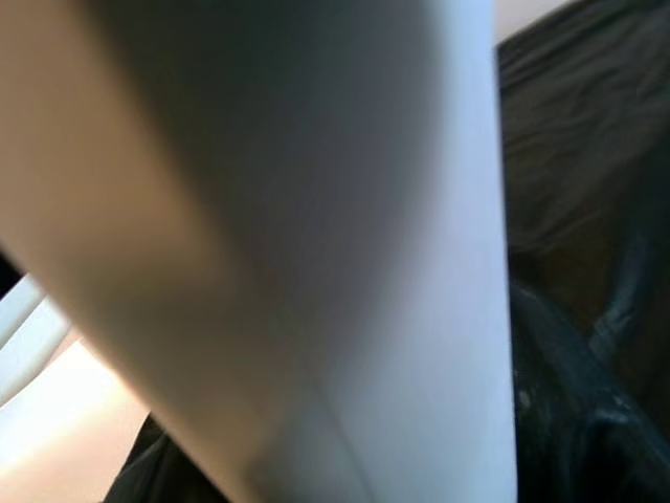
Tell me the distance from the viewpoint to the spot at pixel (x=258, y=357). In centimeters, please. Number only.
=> 7.0
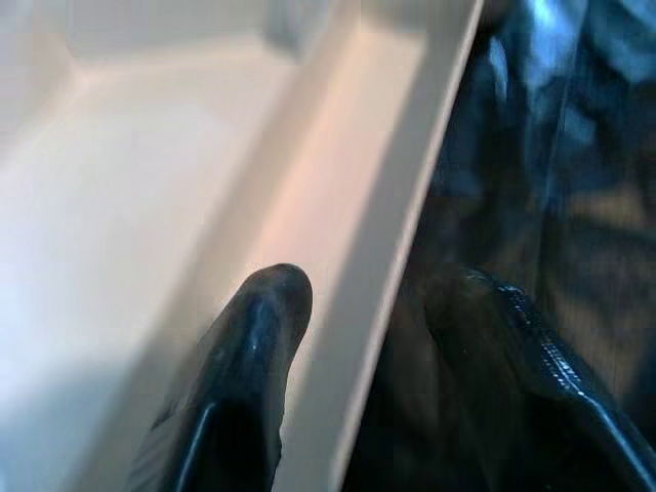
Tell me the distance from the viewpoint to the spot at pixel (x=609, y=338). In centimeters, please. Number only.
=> 11.7
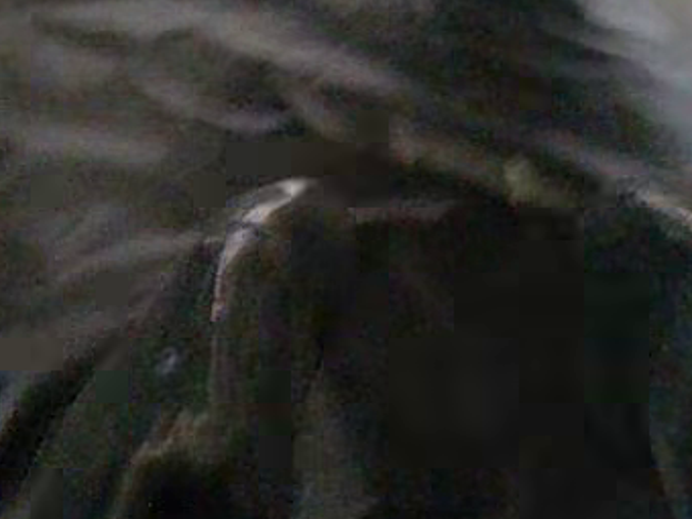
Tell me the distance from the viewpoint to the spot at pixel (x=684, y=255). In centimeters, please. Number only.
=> 7.3
